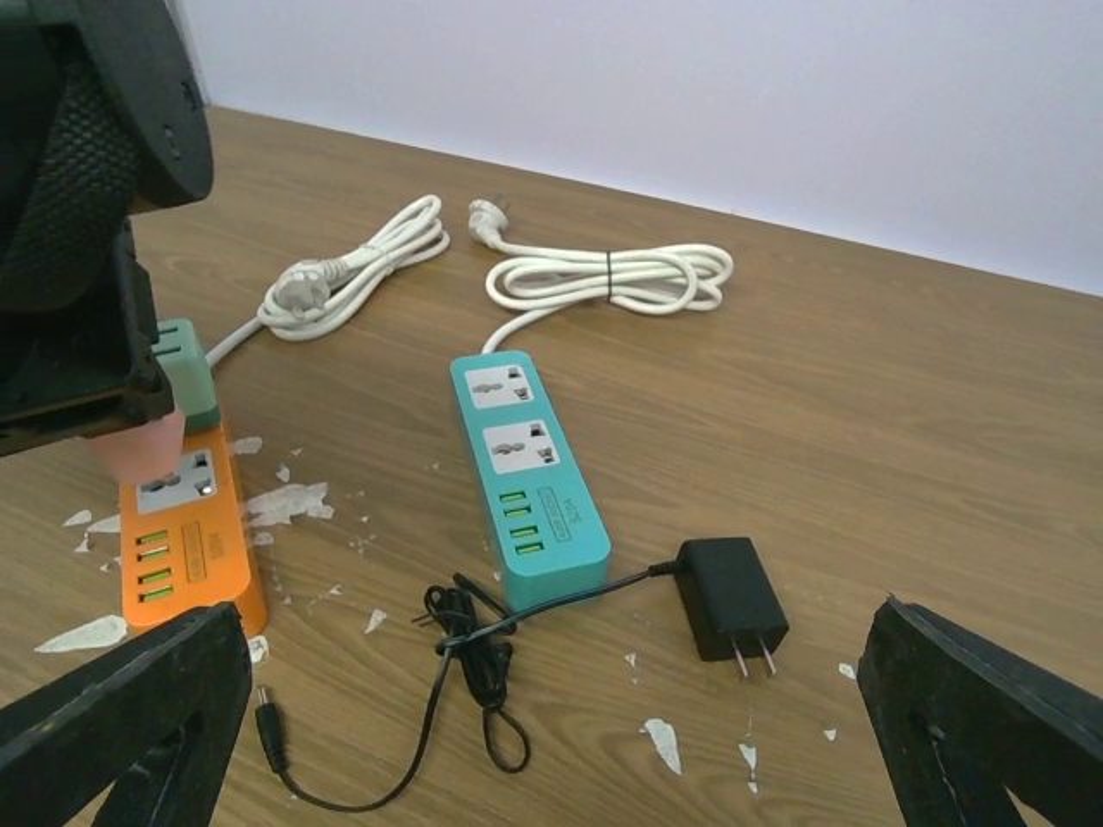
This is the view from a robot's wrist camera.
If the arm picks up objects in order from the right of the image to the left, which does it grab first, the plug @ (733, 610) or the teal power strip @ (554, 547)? The plug
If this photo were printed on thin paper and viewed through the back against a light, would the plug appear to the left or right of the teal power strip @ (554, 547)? Left
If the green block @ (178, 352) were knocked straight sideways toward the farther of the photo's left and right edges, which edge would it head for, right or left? Right
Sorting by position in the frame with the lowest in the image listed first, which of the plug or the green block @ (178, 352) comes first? The plug
